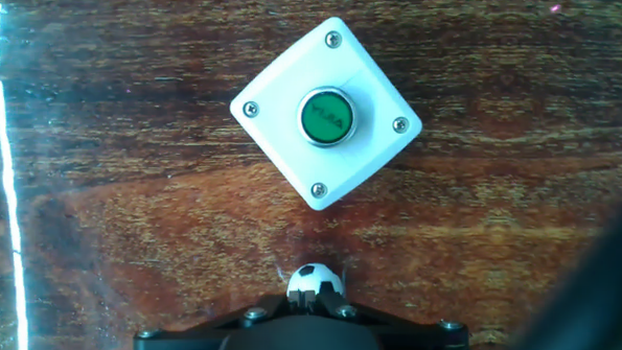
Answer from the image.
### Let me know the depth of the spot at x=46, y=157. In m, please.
0.31

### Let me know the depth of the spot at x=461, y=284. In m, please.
0.32

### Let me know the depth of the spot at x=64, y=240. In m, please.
0.32

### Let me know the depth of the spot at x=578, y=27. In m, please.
0.29

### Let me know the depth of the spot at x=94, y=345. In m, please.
0.33

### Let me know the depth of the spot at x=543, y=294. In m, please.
0.32

